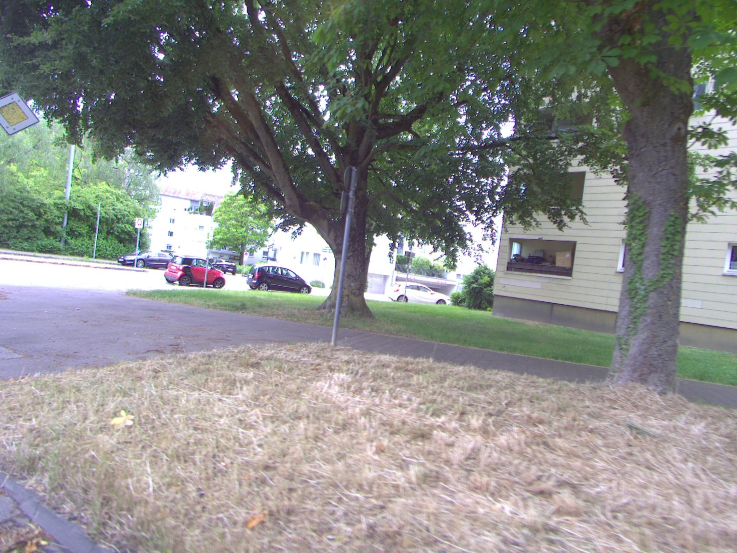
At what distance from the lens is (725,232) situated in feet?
46.0

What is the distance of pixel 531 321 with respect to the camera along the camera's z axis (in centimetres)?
1743

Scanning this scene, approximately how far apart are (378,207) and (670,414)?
40.6 feet

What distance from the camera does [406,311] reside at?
18.2 m

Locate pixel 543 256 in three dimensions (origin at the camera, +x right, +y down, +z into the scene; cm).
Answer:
(763, -83, 1963)

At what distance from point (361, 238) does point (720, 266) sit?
11.4 m

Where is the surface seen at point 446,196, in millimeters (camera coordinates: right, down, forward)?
(2362, -2321, 13689)

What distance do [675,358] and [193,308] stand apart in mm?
10877

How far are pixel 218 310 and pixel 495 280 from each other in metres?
15.4

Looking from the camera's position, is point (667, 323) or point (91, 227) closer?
point (667, 323)

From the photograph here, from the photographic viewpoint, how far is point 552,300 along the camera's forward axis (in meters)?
17.7

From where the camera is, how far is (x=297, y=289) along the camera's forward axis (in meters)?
27.2

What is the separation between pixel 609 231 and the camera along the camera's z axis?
16496 millimetres

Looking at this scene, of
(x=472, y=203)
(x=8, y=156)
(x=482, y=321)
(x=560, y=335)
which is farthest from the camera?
(x=8, y=156)

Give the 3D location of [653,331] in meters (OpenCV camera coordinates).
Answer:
(3.12, 0.58, 4.88)

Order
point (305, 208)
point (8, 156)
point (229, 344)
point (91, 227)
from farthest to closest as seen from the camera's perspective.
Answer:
point (91, 227) → point (8, 156) → point (305, 208) → point (229, 344)

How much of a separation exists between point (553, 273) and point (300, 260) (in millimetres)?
31871

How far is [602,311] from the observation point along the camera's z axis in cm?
1642

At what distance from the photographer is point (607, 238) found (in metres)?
16.5

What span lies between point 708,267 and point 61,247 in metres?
39.1

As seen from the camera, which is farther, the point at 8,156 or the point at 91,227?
the point at 91,227

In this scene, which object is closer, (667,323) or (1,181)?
(667,323)

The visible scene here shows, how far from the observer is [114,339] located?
7147 millimetres
